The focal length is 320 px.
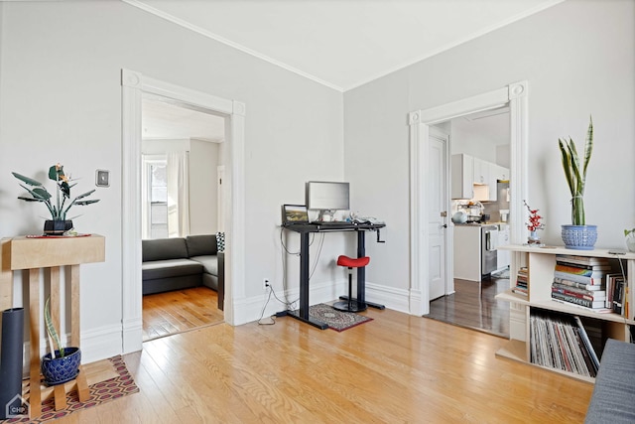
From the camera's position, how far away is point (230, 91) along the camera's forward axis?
10.7 ft

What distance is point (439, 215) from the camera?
4254 millimetres

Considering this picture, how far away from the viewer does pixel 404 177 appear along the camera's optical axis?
3.71m

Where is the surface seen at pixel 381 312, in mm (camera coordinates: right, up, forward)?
(738, -1156, 3693)

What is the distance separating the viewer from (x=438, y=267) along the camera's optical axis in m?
4.29

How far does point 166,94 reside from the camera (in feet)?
9.23

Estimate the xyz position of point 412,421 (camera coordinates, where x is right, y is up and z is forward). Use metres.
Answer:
(0.52, -1.14, 1.75)

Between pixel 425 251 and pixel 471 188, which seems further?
pixel 471 188

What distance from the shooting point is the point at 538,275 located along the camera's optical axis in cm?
248

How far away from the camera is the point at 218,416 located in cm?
180

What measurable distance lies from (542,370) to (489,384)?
508 mm

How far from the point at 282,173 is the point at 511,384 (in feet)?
9.19

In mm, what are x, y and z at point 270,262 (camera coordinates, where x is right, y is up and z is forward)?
(-523, -562, 3555)

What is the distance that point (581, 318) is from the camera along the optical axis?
2.56 m

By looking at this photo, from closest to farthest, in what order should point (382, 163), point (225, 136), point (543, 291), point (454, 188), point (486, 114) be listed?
point (543, 291)
point (225, 136)
point (382, 163)
point (486, 114)
point (454, 188)

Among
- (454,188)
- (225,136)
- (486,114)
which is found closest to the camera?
(225,136)

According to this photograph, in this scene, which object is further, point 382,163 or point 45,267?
point 382,163

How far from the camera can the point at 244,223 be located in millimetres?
3322

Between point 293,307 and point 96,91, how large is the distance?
279 centimetres

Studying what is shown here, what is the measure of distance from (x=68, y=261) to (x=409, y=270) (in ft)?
10.2

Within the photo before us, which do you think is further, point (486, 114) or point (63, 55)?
point (486, 114)

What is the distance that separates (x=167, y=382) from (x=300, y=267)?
1.76 m

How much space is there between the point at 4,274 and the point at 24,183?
25.9 inches
